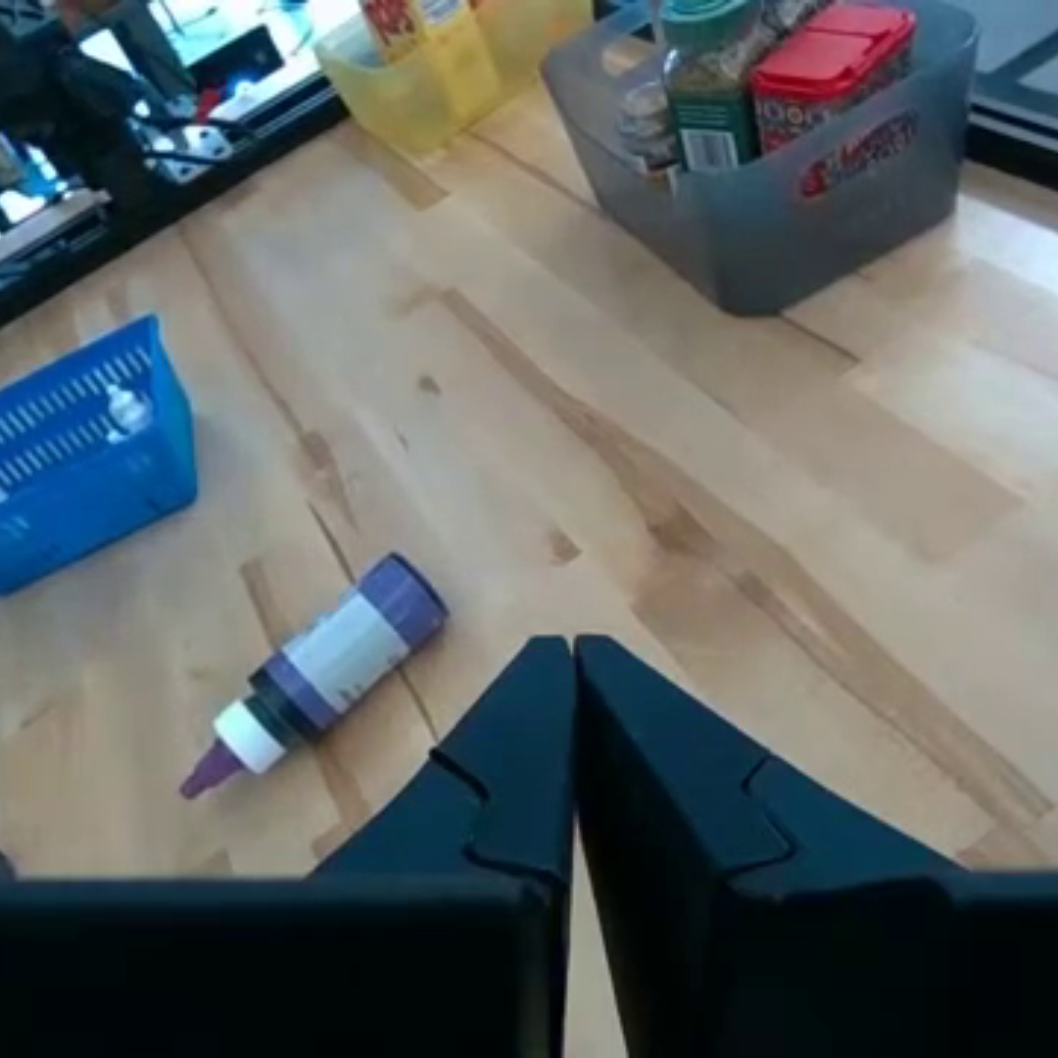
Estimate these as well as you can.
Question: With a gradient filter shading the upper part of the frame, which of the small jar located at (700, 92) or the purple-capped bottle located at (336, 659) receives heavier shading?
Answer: the small jar

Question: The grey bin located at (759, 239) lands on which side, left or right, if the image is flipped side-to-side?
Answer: left

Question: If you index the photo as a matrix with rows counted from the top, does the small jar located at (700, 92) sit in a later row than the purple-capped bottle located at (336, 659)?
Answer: no

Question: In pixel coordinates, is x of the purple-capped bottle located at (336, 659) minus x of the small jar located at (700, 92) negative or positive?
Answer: negative

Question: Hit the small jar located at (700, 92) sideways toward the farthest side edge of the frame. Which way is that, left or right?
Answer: left

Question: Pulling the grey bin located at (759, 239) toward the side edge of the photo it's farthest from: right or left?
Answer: left

